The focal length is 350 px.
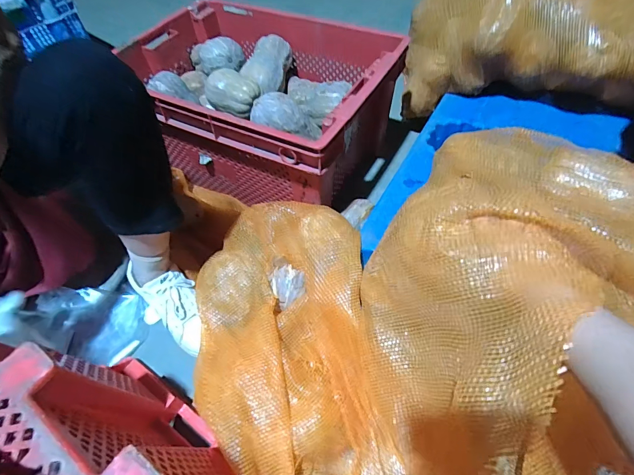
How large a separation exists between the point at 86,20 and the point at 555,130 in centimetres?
225.4

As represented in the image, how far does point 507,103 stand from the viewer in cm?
90.8

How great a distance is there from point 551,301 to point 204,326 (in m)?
0.553

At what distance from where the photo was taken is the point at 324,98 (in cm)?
78.4

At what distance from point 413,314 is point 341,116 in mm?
357

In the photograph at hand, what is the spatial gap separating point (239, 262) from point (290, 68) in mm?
606

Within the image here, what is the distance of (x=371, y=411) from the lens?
577 millimetres

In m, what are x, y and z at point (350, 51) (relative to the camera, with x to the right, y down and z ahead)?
(0.083, -0.470, 0.878)

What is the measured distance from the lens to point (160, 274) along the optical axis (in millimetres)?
677

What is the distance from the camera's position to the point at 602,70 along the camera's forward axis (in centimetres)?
72.1

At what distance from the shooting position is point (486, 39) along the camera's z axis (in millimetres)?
764

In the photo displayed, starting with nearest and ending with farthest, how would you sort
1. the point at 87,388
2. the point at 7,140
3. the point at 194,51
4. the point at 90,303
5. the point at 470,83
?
the point at 87,388
the point at 7,140
the point at 90,303
the point at 470,83
the point at 194,51

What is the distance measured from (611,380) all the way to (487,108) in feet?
2.608

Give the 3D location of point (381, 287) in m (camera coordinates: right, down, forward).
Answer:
(0.096, 0.075, 0.525)

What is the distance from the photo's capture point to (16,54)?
1.488ft

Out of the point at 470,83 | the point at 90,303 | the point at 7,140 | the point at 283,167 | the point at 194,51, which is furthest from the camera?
the point at 194,51

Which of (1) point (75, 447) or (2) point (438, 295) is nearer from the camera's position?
(1) point (75, 447)

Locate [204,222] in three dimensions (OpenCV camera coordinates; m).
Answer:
(-0.277, -0.038, 0.857)

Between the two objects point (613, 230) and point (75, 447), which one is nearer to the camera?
point (75, 447)

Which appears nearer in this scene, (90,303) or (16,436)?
(16,436)

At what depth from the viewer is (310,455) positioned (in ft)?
1.719

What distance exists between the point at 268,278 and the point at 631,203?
0.553m

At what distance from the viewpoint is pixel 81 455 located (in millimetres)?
326
